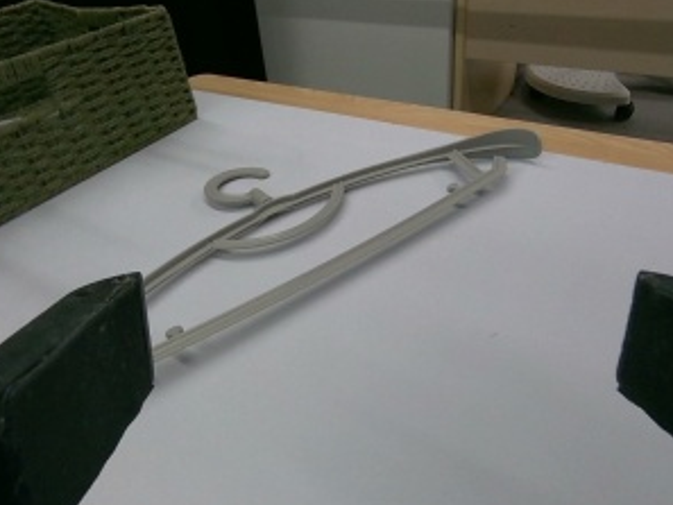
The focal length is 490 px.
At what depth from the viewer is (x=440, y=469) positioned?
8.65 inches

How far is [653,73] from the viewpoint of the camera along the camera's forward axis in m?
1.236

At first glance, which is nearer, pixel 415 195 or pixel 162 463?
pixel 162 463

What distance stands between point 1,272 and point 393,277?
0.297 meters

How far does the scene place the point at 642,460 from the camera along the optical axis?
0.696ft

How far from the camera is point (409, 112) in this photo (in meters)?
0.549

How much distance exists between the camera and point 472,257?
0.331 m

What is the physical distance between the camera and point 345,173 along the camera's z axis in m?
0.435

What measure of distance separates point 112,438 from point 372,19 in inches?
64.46

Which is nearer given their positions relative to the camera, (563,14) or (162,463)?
(162,463)

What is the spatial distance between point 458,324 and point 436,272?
48mm

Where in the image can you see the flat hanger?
(336, 227)

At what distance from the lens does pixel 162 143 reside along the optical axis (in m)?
0.529

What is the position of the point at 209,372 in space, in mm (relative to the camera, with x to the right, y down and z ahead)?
(-72, 68, 278)

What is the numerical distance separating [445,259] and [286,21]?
1568 mm

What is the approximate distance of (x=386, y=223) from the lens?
0.370 metres

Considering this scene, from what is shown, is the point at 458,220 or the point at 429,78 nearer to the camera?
the point at 458,220

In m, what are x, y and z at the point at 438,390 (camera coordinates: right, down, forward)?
(0.053, 0.071, 0.252)
